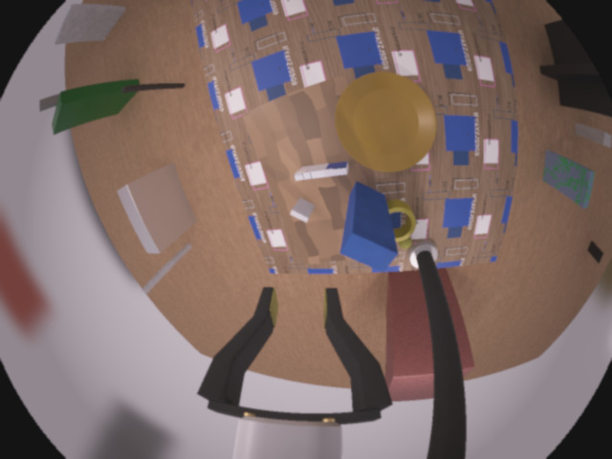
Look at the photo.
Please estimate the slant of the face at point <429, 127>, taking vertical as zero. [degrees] approximately 67°
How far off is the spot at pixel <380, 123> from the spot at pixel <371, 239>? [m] approximately 0.285 m
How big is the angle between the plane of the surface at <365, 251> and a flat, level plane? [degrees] approximately 0°
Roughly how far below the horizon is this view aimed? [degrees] approximately 55°
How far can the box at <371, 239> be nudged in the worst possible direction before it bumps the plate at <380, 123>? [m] approximately 0.048 m
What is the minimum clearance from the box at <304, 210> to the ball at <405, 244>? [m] approximately 0.251 m
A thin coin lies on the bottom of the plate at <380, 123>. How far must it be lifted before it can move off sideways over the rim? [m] approximately 0.015 m
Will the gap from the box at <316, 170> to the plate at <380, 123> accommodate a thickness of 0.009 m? yes
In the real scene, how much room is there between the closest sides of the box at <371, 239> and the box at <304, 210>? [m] approximately 0.098 m
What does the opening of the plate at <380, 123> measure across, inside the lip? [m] approximately 0.231 m
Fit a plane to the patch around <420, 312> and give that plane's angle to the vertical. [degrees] approximately 0°
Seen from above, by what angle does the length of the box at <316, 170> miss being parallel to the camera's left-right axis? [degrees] approximately 12°
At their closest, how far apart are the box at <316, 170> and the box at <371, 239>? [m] approximately 0.040 m
